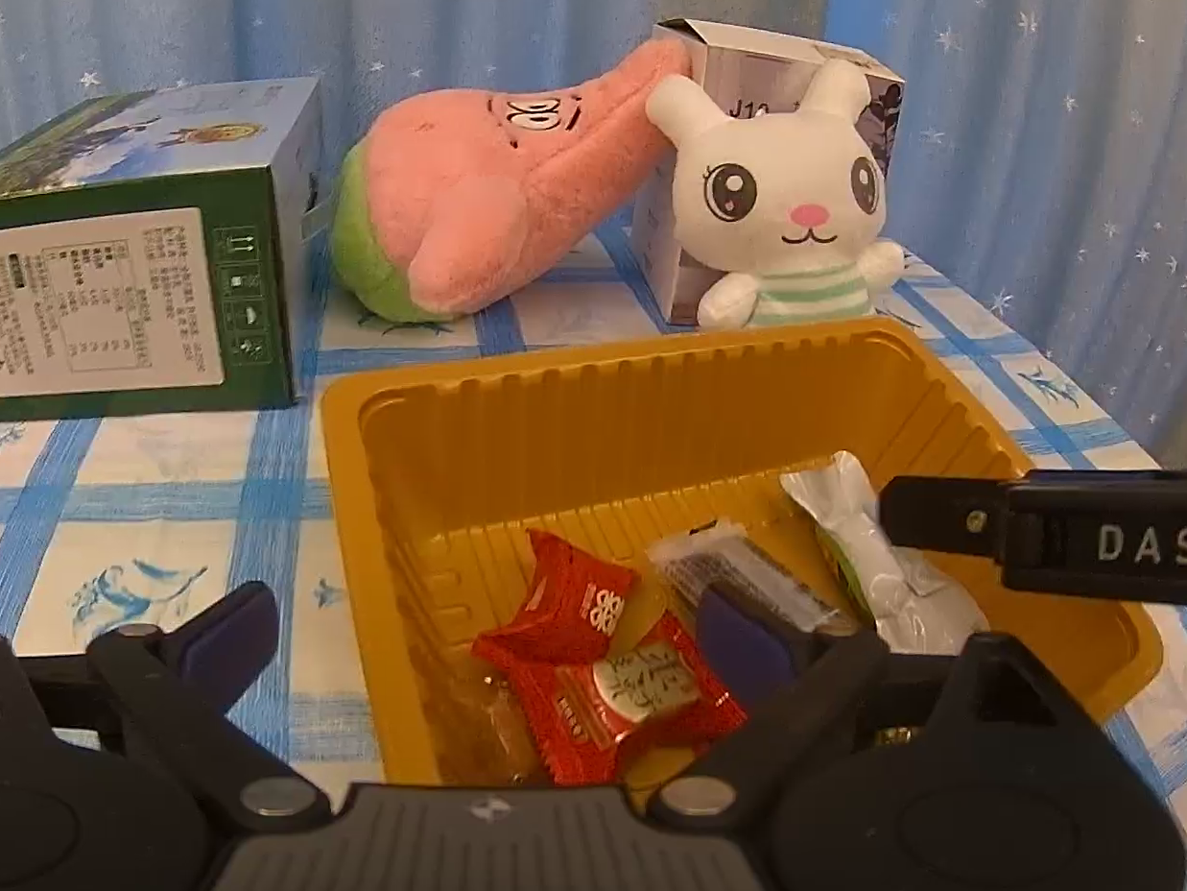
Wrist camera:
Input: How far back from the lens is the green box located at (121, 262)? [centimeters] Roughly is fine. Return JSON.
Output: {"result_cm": 29}
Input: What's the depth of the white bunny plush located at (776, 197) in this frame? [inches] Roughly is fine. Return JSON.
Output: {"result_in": 12}
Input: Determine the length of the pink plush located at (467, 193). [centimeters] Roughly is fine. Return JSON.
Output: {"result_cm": 19}
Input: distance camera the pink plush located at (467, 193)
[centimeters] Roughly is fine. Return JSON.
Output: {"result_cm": 36}
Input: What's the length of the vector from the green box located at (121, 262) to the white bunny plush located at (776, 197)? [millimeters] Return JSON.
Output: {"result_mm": 312}
